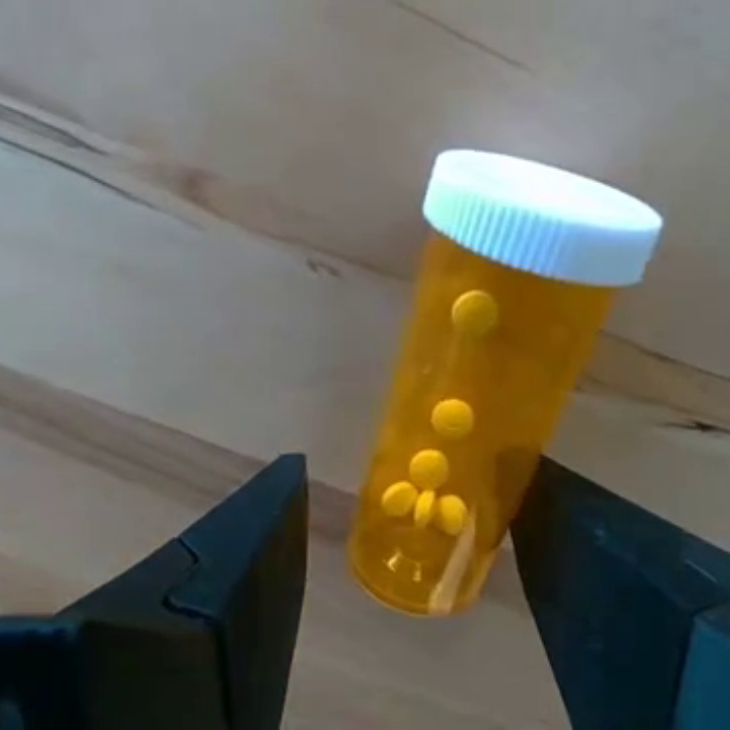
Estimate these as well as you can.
<question>Tell me the horizontal and vertical moves to align the end effector with the orange bottle located at column 540, row 242. Use millimeters. Number only. Positive means right and up.</question>
<answer>(9, 43)</answer>
